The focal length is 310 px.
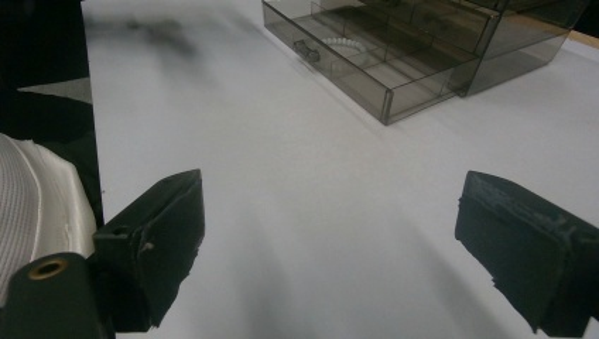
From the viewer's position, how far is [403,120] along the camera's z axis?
0.802 feet

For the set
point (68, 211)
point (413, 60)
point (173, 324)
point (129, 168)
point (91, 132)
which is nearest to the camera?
point (173, 324)

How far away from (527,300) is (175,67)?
325 millimetres

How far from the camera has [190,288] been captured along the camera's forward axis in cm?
15.1

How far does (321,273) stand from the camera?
15.6cm

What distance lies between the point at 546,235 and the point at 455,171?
14.9cm

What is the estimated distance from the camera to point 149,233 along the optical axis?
0.063 m

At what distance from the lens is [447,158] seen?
0.213m

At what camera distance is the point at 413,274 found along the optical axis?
0.155 metres

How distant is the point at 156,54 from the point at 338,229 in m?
0.282

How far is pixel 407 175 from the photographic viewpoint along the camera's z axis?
7.96 inches

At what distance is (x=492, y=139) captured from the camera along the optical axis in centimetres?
22.8

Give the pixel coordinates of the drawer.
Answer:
(396, 78)

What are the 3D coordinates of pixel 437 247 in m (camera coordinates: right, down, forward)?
(0.075, 0.042, 0.165)

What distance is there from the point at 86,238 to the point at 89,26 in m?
0.338

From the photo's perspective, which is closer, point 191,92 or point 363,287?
point 363,287

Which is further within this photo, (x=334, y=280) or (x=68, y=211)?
(x=68, y=211)

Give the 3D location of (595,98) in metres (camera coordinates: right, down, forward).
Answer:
(0.258, -0.063, 0.264)
